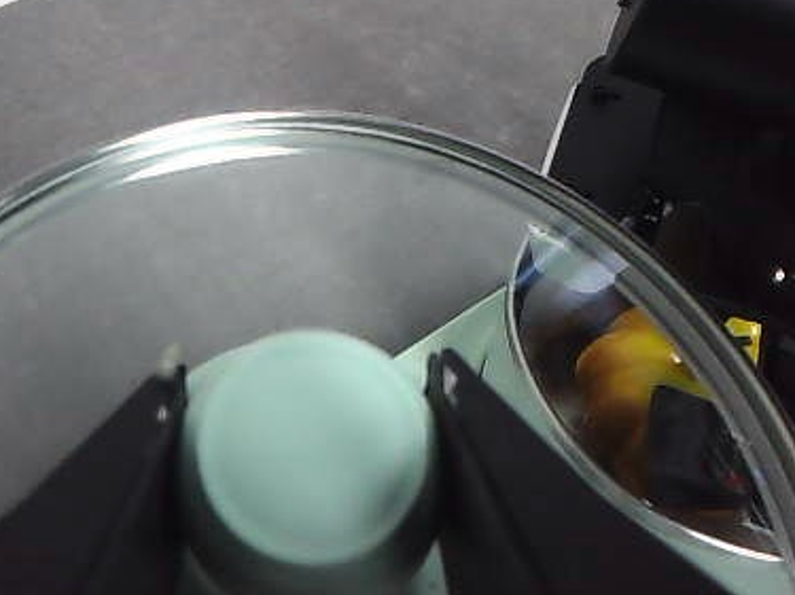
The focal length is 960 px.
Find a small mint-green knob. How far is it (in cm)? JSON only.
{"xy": [308, 433], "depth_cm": 10.4}
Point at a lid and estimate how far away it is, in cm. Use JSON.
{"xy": [204, 236], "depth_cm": 16.9}
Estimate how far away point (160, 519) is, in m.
0.10
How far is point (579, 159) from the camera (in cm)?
31.8
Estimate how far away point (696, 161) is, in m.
0.29
